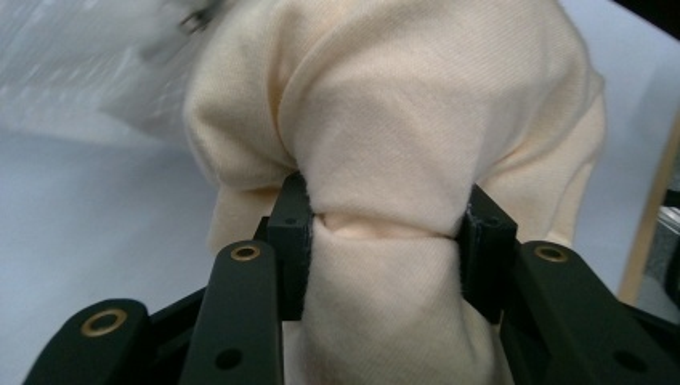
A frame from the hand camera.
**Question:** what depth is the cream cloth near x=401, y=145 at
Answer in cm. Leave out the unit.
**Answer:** 7.5

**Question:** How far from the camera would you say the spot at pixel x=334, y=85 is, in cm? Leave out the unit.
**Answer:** 7.7

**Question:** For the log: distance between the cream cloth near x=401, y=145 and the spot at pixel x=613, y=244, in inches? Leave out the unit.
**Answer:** 8.6

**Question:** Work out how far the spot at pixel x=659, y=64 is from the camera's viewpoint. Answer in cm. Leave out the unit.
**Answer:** 30.4

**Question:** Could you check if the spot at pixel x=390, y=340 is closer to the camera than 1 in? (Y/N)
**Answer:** N

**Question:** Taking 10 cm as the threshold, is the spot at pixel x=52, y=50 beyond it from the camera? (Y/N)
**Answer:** Y

